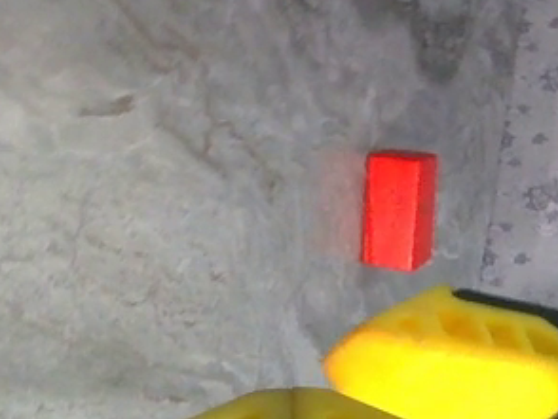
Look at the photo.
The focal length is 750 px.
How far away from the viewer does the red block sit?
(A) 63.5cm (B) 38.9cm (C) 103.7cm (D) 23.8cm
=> B
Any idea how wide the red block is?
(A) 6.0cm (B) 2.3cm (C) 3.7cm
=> C
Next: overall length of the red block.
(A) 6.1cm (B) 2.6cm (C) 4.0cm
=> A
